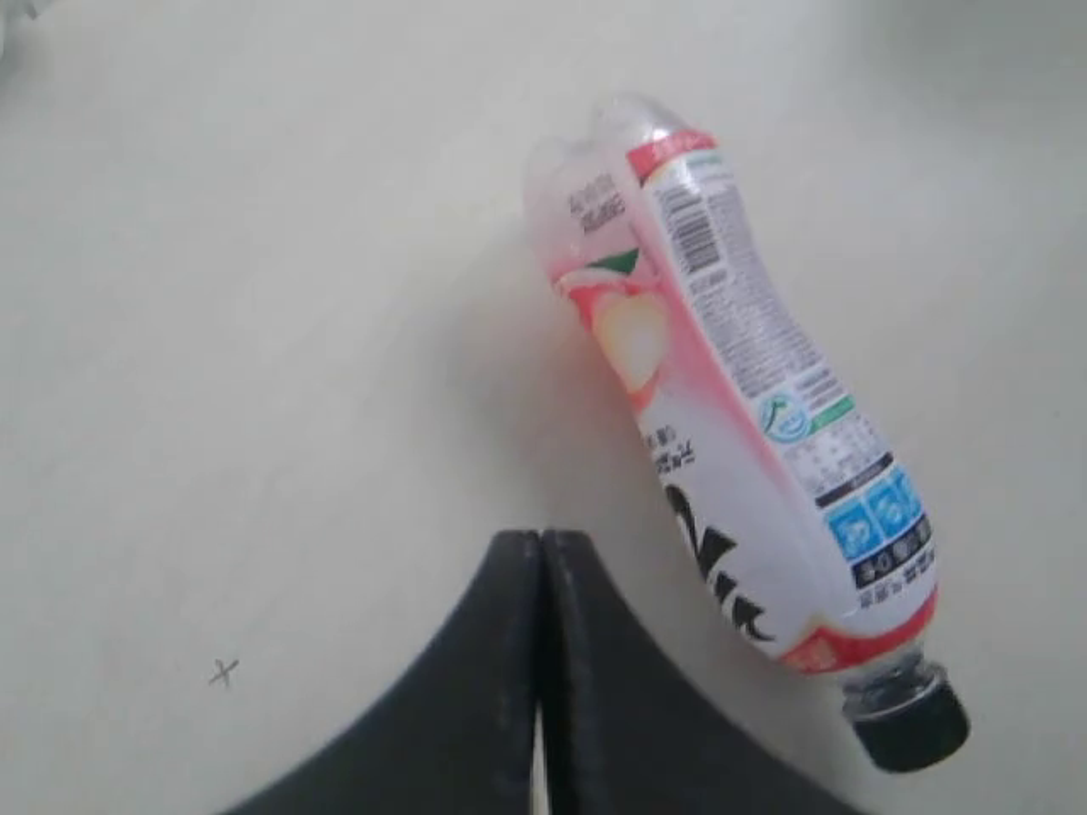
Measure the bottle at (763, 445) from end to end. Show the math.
Physical size ≈ 20.7 cm
Edges: (594, 116), (927, 764)
Size in the image = √((927 − 594)² + (764 − 116)²) = 729 px
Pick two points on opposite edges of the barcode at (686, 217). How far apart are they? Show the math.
Physical size ≈ 2.4 cm
Edges: (677, 188), (703, 267)
Size in the image = √((703 − 677)² + (267 − 188)²) = 83 px
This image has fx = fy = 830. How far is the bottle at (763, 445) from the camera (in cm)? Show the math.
Depth = focal length × physical size ÷ size in the image = 830 × 20.7 ÷ 729 = 23.6 cm
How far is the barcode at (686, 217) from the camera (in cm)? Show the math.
Depth = focal length × physical size ÷ size in the image = 830 × 2.4 ÷ 83 = 24.0 cm
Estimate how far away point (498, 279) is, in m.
0.295
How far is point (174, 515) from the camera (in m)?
0.265
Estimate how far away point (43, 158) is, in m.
0.287
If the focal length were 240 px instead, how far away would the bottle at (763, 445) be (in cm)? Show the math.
Depth = focal length × physical size ÷ size in the image = 240 × 20.7 ÷ 729 = 6.8 cm
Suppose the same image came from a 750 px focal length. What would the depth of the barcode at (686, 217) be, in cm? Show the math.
Depth = focal length × physical size ÷ size in the image = 750 × 2.4 ÷ 83 = 21.7 cm
